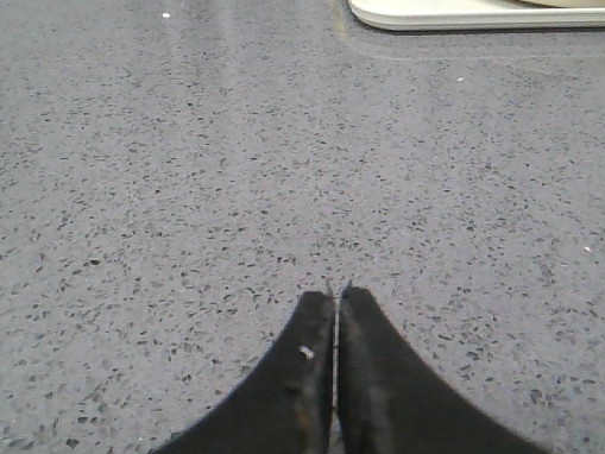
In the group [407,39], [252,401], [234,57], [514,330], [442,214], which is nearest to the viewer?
[252,401]

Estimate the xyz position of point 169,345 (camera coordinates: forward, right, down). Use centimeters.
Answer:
(17.4, -3.8, 3.4)

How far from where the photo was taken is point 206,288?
19.2 centimetres

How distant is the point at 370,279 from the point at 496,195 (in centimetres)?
7.4

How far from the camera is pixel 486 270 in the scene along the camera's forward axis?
19.7 centimetres

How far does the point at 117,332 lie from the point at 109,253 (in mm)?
38

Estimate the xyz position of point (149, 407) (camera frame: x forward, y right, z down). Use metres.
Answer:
(0.158, -0.040, 0.047)

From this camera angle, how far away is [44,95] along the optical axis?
1.016 feet

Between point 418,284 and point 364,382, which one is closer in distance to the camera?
point 364,382

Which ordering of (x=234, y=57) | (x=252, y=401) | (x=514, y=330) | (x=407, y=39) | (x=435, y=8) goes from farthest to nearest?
(x=435, y=8) > (x=407, y=39) > (x=234, y=57) > (x=514, y=330) > (x=252, y=401)

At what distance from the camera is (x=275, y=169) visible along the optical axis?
0.820ft

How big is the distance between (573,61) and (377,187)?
18.9cm

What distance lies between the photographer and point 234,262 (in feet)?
0.665

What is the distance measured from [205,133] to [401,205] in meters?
0.103

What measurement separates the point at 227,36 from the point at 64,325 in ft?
0.830

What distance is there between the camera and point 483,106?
0.969 feet

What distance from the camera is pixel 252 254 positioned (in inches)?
8.08

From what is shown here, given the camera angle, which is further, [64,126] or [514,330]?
[64,126]

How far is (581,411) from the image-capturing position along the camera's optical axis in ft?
0.503

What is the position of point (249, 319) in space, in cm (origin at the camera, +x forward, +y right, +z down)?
(18.2, -1.6, 2.8)

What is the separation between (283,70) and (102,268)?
17.8 centimetres

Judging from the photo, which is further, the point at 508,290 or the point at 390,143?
the point at 390,143

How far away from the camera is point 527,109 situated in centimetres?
29.1
